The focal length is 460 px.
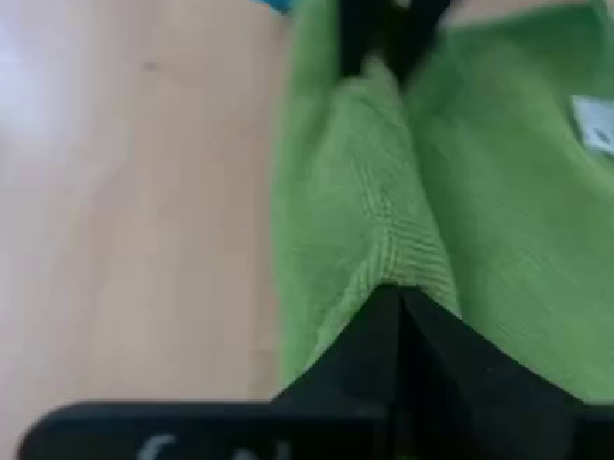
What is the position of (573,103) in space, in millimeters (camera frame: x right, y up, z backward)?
(93, 44, -150)

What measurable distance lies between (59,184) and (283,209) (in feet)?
0.27

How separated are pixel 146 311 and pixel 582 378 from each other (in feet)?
0.40

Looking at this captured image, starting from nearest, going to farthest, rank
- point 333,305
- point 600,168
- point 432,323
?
point 432,323
point 333,305
point 600,168

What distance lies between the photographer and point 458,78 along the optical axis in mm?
162

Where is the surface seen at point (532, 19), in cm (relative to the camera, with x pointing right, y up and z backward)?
(8.7, 8.2, -16.7)

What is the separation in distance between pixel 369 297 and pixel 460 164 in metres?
0.07

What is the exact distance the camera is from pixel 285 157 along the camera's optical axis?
14.3 centimetres

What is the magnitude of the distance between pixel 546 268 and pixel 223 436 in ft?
0.39

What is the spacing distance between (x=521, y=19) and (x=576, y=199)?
0.08 m

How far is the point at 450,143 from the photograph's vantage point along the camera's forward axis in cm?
15.1

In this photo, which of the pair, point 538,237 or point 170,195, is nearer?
point 538,237

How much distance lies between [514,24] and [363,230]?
11.6cm

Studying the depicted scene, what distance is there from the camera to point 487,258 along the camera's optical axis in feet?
0.42

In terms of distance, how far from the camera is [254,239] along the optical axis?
144 mm

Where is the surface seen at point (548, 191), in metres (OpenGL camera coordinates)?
(0.076, 0.012, -0.136)

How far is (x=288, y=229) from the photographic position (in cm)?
13.3

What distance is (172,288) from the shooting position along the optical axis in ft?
0.46

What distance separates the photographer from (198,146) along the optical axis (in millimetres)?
164

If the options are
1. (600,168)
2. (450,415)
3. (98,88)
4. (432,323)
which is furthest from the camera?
(98,88)

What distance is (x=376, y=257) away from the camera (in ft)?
0.36
